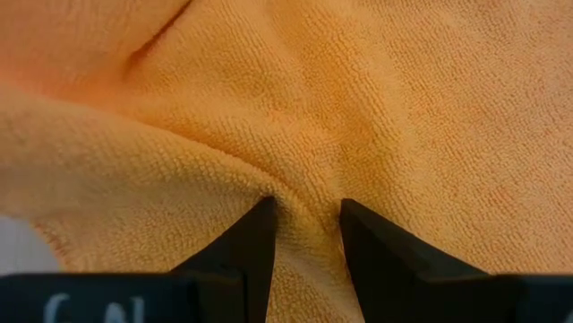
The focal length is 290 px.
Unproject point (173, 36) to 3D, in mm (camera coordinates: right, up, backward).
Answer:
(-49, 54, -125)

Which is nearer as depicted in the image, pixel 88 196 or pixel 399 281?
pixel 399 281

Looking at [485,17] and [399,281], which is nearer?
[399,281]

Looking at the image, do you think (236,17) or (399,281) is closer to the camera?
(399,281)

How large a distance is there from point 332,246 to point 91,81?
4.74 inches

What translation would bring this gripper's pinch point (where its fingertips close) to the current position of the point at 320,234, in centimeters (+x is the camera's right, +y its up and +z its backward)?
(0.2, -1.0, -0.3)

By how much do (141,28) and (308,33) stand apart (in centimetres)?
7.1

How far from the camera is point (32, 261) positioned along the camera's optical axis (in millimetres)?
110

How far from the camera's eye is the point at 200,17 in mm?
124

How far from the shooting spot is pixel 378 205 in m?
0.115

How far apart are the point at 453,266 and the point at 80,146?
0.408ft

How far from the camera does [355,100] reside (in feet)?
0.394

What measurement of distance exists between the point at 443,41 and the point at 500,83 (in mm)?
31

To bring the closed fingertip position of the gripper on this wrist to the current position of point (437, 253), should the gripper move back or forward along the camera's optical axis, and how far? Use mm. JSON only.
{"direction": "back", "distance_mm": 46}

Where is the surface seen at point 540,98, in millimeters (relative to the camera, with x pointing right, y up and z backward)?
(112, 28, -127)

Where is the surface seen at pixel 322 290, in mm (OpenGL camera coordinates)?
(14, -50, -114)

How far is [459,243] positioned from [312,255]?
2.33 inches

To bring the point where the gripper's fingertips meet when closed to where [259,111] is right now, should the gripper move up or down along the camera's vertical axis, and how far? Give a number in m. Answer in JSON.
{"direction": "up", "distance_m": 0.039}

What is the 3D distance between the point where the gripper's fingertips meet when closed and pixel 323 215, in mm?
7

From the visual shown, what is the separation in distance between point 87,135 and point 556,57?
0.660 ft

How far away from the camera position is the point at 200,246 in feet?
0.372

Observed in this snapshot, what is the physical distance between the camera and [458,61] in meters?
0.129

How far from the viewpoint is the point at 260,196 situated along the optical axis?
112mm

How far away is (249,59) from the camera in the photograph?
0.121 metres

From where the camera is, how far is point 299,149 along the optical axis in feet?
0.378
